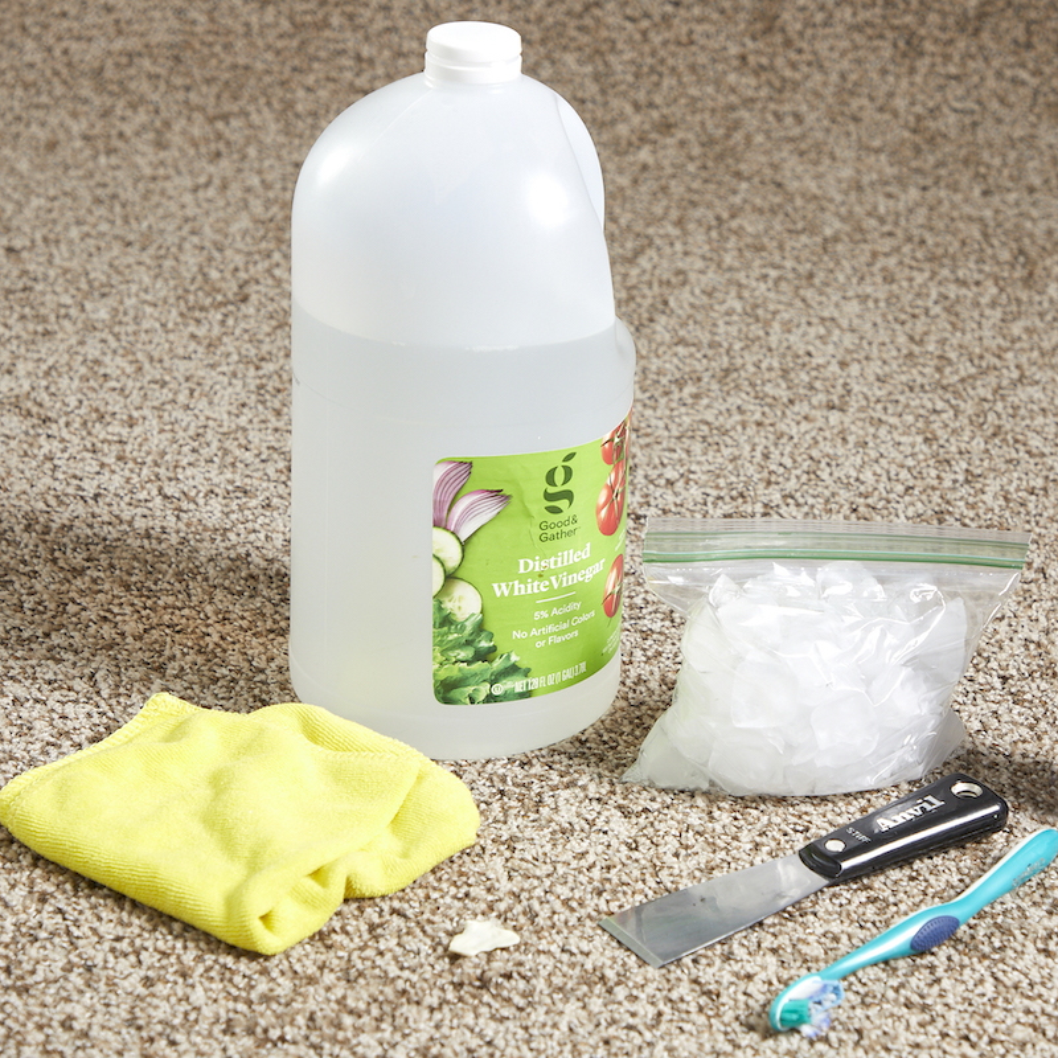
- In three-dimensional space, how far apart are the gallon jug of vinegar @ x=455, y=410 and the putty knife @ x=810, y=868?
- Roughly 225 mm.
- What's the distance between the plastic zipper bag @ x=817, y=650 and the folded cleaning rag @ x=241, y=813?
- Roughly 236 mm.
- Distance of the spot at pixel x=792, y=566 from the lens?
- Roughly 1094 mm.
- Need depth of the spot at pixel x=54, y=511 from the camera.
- Roughly 1252 mm.
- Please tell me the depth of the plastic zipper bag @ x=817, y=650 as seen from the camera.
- Roughly 1049 mm.
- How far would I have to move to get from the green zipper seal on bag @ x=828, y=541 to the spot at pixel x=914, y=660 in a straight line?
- Roughly 65 mm.
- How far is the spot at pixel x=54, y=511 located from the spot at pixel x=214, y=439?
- Roughly 110 mm.
